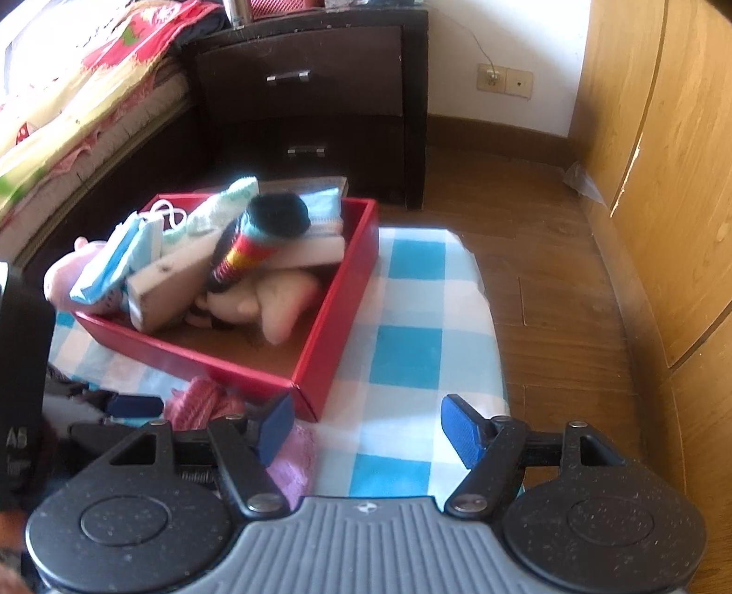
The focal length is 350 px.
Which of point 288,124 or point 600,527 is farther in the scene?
point 288,124

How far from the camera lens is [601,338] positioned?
0.572 metres

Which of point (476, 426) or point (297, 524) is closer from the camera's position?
point (297, 524)

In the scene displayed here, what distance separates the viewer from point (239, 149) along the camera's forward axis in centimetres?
77.1

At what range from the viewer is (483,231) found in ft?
2.550

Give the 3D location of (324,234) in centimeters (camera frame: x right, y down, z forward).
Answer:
(-3.2, -4.8, 26.2)

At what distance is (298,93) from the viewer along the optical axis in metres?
0.626

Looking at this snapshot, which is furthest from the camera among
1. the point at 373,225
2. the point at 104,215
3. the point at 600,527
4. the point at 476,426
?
the point at 104,215

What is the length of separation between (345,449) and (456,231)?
646 mm

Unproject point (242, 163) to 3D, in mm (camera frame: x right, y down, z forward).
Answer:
(-312, -344, 802)

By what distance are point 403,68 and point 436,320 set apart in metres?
0.521

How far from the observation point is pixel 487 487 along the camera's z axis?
0.058 metres

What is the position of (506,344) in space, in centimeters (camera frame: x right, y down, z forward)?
(25.3, 8.2, 58.5)

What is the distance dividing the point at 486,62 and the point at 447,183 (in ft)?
1.359

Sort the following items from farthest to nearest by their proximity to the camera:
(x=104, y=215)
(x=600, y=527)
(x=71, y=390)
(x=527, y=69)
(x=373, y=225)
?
(x=527, y=69) > (x=104, y=215) > (x=373, y=225) > (x=71, y=390) > (x=600, y=527)

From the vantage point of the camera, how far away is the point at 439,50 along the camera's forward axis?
817mm

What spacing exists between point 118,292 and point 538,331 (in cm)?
64.6

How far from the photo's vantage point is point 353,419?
250 mm

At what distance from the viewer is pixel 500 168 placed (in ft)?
3.143

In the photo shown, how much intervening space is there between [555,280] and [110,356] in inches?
31.02

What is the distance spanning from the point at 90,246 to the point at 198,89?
0.601 meters

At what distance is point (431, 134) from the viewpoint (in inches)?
40.35

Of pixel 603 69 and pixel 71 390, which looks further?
pixel 603 69
